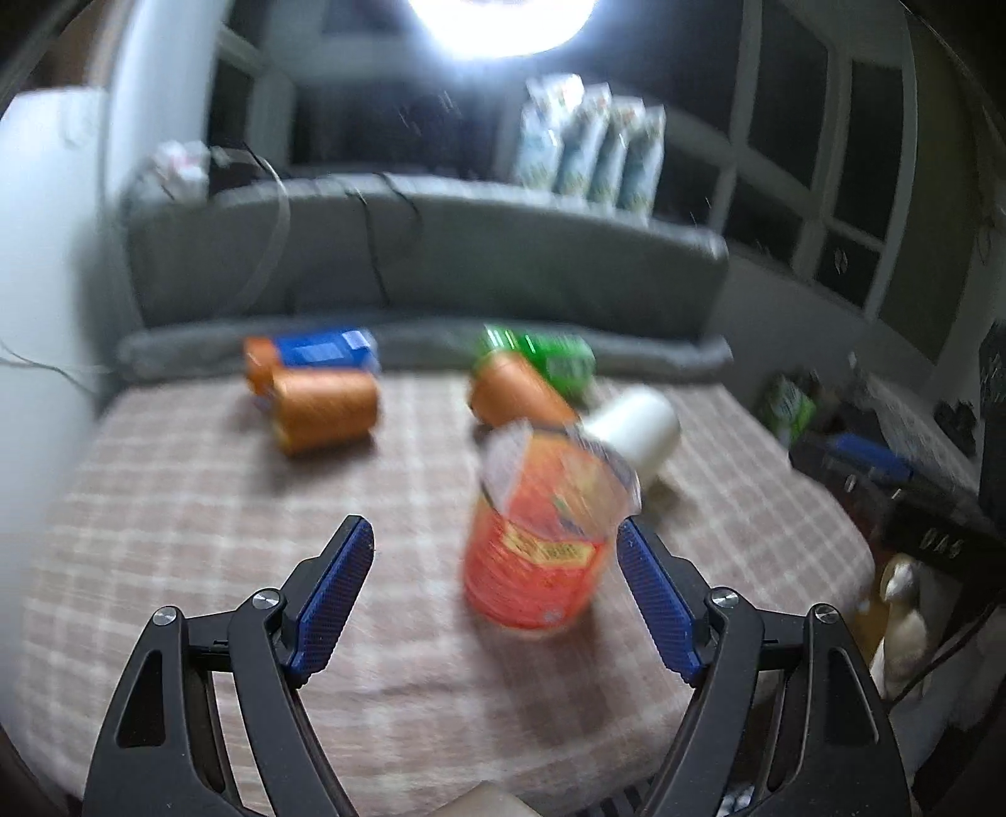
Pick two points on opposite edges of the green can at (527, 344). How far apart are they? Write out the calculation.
Physical size ≈ 12.0 cm
Endpoints: (489, 326), (592, 376)
Size in the image = √((592 − 489)² + (376 − 326)²) = 114 px
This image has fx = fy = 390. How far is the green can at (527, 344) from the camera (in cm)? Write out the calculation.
Distance from the camera = focal length × physical size ÷ size in the image = 390 × 12.0 ÷ 114 = 41.1 cm
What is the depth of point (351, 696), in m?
0.16
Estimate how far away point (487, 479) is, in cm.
17.3
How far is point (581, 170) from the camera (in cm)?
52.8
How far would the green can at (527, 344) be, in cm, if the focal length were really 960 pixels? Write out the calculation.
Distance from the camera = focal length × physical size ÷ size in the image = 960 × 12.0 ÷ 114 = 101.1 cm
